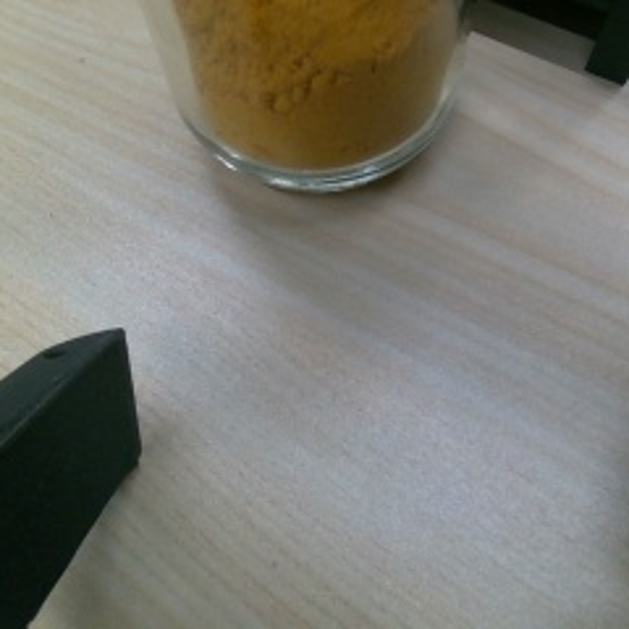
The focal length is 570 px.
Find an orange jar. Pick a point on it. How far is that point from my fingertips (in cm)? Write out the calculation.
Where the fingertips would meet: at (405, 347), depth ≈ 11.2 cm
Orange jar: at (318, 79), depth ≈ 12.7 cm
Forward = object depth − fingertip depth = 12.7 − 11.2 = 1.5 cm
Right of the fingertips ≈ -1.8 cm
Down from the fingertips ≈ -5.9 cm
Distance = √(forward² + right² + down²) = √(1.5² + (-1.8)² + (-5.9)²) = 6.3 cm
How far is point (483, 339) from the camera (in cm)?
14.6
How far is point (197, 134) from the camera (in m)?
0.16
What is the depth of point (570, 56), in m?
0.20
